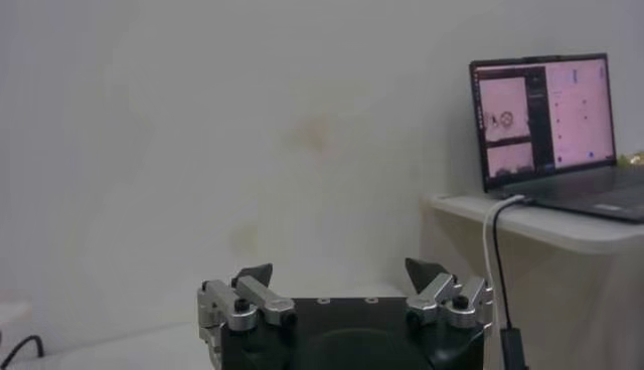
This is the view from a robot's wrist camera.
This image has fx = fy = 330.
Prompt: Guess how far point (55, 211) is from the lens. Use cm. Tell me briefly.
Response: 54.2 cm, roughly.

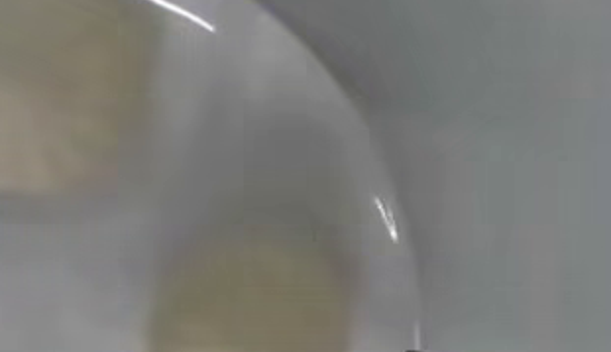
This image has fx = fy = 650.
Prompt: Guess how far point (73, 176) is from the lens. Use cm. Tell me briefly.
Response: 23.9 cm, roughly.

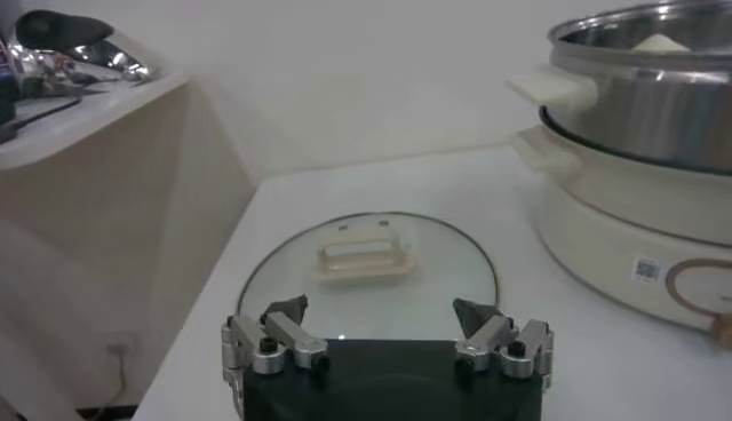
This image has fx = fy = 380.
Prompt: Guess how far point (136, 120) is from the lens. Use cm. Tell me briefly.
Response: 65.6 cm, roughly.

